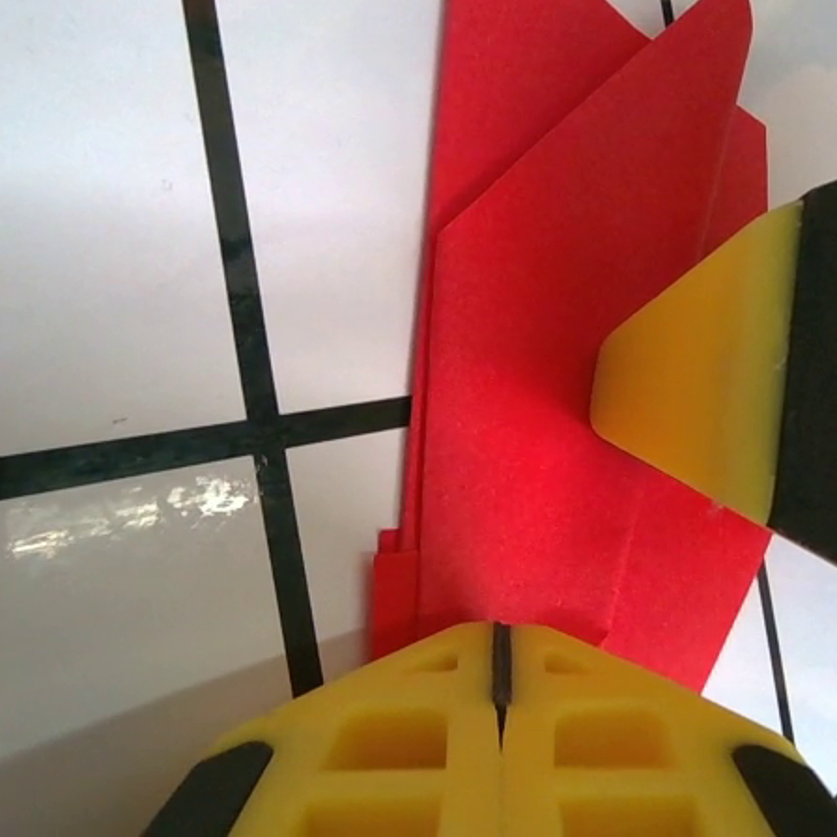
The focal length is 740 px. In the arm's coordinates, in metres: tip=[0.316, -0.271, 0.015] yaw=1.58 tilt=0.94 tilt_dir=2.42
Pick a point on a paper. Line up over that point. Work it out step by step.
Paper: pixel (533, 370)
Where the gripper would land: (465, 655)
Offset right in the image ≈ 0.009 m
Offset up in the image ≈ 0.040 m
Image right, in the arm's axes = (cos(yaw), sin(yaw)) = (cos(1.58), sin(1.58)) = (-0.009, 1.000)
Image up, in the arm's axes = (-sin(yaw), cos(yaw)) = (-1.000, -0.009)
Move = offset right × image right + offset up × image up = 0.009 × (-0.009, 1.000) + 0.040 × (-1.000, -0.009) = (-0.040, 0.009) m
Goal = tip + move = (0.316, -0.271) + (-0.040, 0.009) = (0.276, -0.262) m
Length of the move = √((-0.040)² + 0.009²) = 0.041 m
Lined up before the move (within 0.02 m)? 0.041 ≥ 0.02, so no
